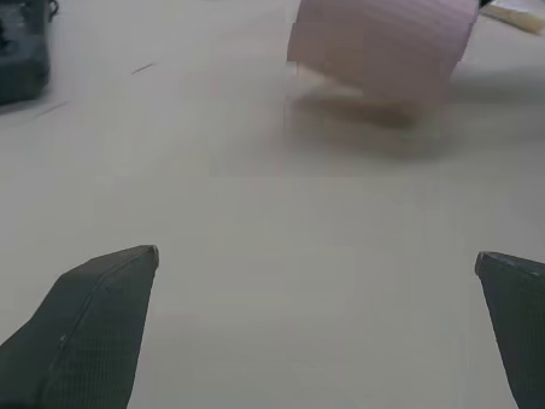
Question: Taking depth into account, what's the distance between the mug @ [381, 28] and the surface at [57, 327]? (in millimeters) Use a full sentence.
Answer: The direct distance between the mug @ [381, 28] and the surface at [57, 327] works out to 266 millimeters.

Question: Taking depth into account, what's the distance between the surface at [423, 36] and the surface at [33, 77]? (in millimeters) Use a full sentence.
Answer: The direct distance between the surface at [423, 36] and the surface at [33, 77] works out to 259 millimeters.

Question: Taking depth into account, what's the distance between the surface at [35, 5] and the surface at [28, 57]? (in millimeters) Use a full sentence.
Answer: The direct distance between the surface at [35, 5] and the surface at [28, 57] works out to 156 millimeters.

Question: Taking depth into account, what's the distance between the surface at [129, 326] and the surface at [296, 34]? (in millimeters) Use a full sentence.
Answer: The direct distance between the surface at [129, 326] and the surface at [296, 34] works out to 251 millimeters.

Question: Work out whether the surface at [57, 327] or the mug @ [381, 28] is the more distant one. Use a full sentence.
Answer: Of the surface at [57, 327] and the mug @ [381, 28], the camera is farther from the mug @ [381, 28].

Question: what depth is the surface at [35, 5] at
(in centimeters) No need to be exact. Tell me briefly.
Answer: The surface at [35, 5] is at a depth of 45 centimeters.

